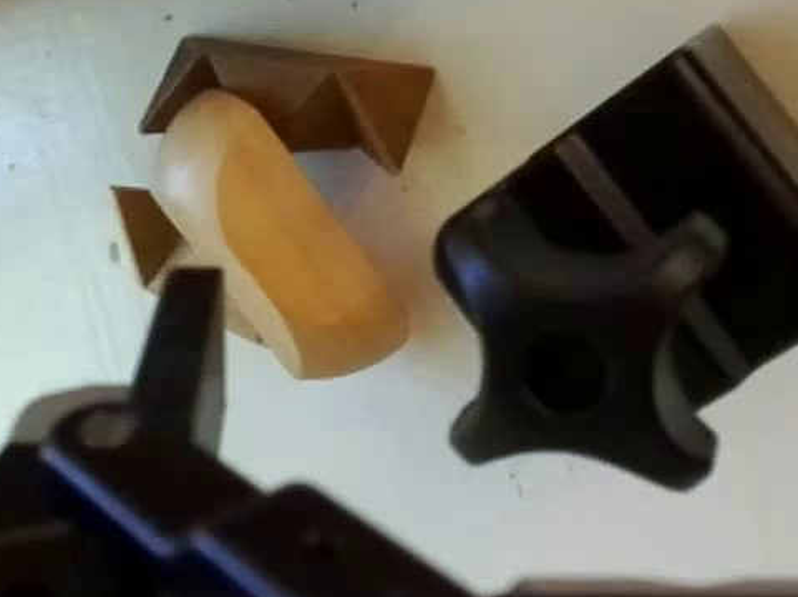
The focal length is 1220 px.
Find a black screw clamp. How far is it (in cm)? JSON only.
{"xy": [657, 256], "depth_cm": 15.9}
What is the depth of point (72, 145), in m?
0.311
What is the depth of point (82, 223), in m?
0.314
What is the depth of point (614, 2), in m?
0.253
